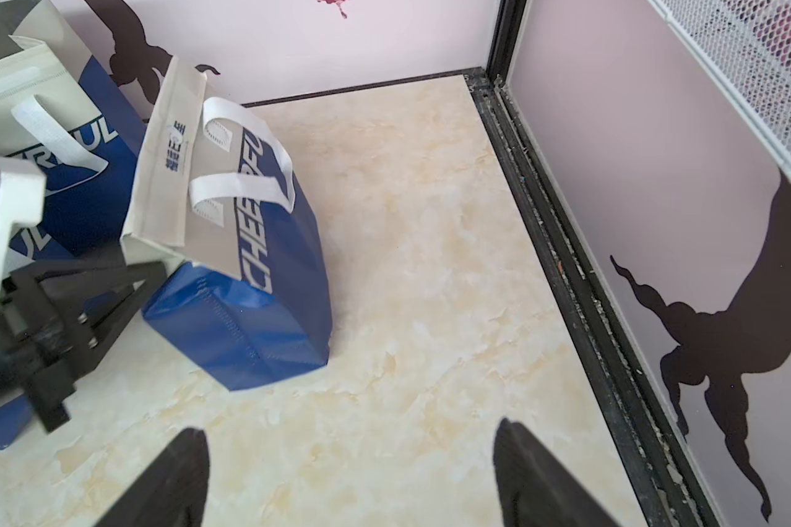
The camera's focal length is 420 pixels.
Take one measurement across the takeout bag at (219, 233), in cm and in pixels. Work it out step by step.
Physical span: about 30.3 cm
Opposite edges: (168, 70), (266, 383)
Span in pixels = sqrt((266 - 168)^2 + (383 - 70)^2) = 328 px
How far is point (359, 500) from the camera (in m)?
0.403
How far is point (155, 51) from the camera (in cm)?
68.1
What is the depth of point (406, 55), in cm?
73.6
